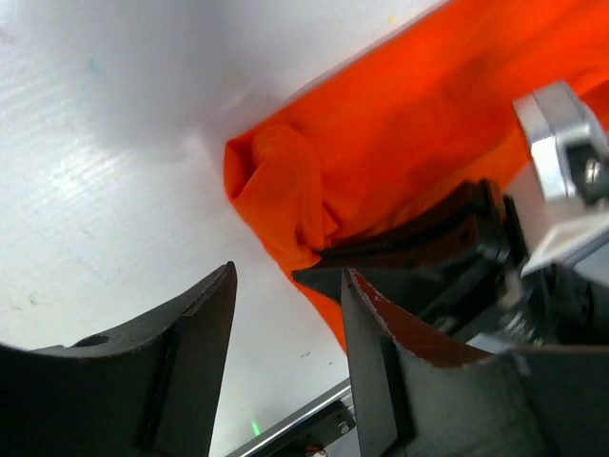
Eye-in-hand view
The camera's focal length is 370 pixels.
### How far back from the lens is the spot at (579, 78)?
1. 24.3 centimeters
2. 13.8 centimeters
1

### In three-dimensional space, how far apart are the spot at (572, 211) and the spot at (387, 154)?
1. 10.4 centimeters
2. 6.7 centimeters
1

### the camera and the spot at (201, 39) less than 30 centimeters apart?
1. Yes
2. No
1

